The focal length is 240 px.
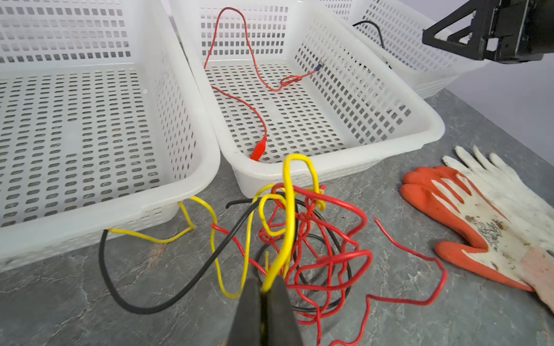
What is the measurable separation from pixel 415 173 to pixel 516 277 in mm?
148

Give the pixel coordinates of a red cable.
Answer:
(258,152)

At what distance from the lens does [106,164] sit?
0.266 meters

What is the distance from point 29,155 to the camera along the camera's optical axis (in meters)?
0.248

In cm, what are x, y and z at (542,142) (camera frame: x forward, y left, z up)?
(56.4, -56.3, 6.5)

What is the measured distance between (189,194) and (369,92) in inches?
11.86

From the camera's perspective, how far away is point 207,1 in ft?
1.209

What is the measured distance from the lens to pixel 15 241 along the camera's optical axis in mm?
124

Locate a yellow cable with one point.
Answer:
(287, 203)

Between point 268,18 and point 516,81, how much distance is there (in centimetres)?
55.5

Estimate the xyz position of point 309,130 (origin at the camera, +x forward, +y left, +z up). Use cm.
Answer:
(38.5, -4.9, 6.4)

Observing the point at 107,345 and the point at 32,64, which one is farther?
the point at 32,64

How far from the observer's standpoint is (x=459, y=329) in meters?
0.275

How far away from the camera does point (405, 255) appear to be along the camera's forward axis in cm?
30.9

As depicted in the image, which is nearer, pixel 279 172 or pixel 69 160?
pixel 279 172

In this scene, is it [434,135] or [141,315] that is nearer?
[141,315]

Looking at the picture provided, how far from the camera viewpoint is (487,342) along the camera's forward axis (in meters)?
0.275

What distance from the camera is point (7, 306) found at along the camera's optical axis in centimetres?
18.7

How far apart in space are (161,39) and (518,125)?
744 mm
